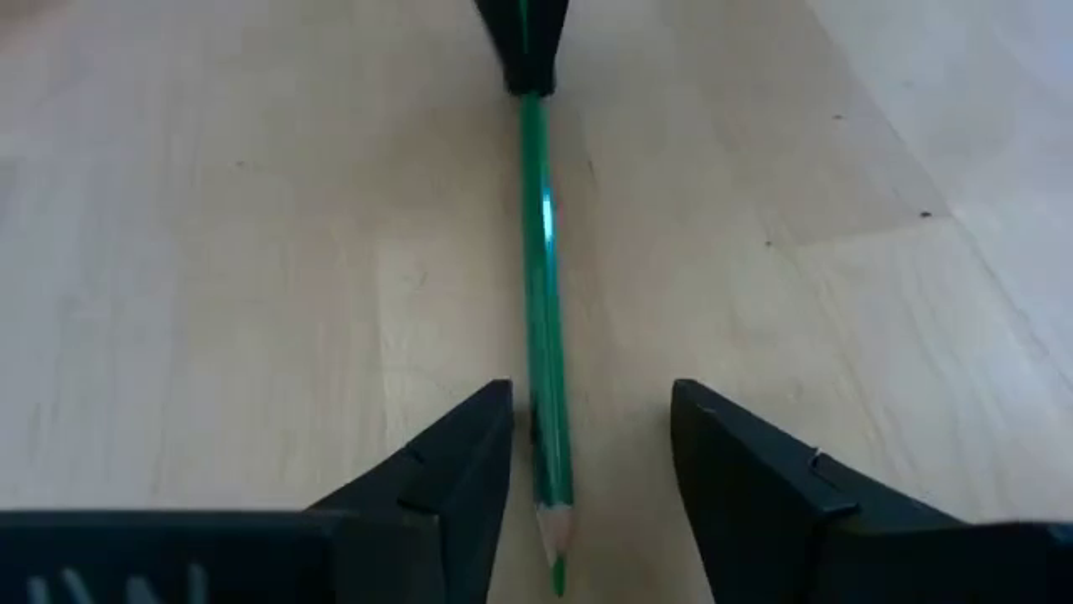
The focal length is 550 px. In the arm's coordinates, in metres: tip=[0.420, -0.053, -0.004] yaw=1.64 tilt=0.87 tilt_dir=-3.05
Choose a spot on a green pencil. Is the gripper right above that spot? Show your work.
Green pencil: at (540, 302)
Spot straight below the gripper: (591, 404)
Gap right in the picture ≈ -0.011 m
Gap up in the picture ≈ 0.022 m
Picture right, in the arm's axes = (cos(yaw), sin(yaw)) = (cos(1.64), sin(1.64)) = (-0.069, 0.998)
Picture up, in the arm's axes = (-sin(yaw), cos(yaw)) = (-0.998, -0.069)
Move = gap right × picture right + gap up × picture up = -0.011 × (-0.069, 0.998) + 0.022 × (-0.998, -0.069) = (-0.021, -0.012) m
Target = tip + move = (0.420, -0.053) + (-0.021, -0.012) = (0.399, -0.065) m
Length of the move = √((-0.021)² + (-0.012)²) = 0.024 m
Lined up (within 0.02 m)? 0.024 ≥ 0.02, so no
